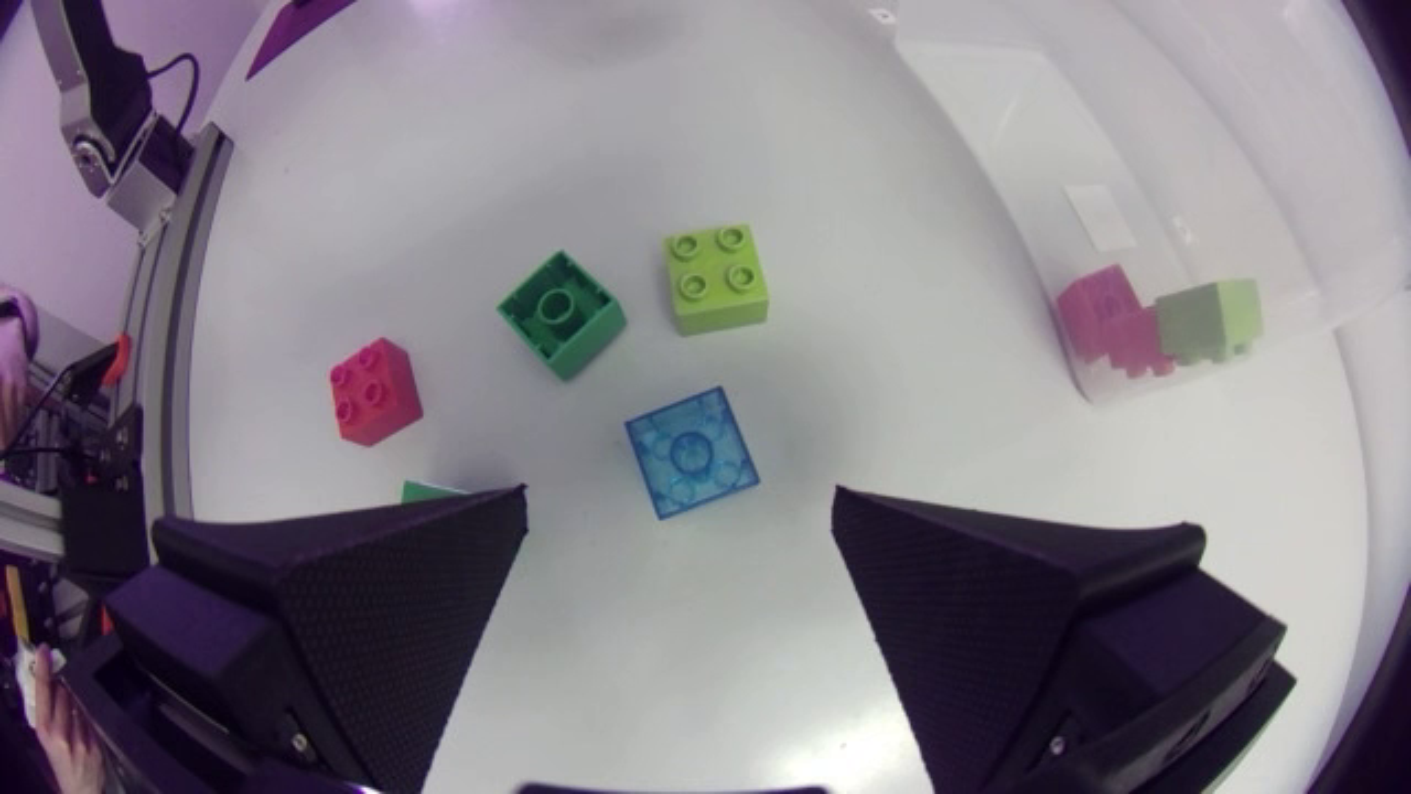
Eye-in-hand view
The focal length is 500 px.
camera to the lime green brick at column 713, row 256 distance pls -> 17.0 cm.
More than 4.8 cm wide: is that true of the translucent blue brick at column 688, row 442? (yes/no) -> No.
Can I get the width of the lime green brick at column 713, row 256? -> 3.0 cm.
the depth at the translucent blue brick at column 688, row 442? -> 14.8 cm.
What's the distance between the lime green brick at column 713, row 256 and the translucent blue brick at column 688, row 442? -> 6.5 cm.
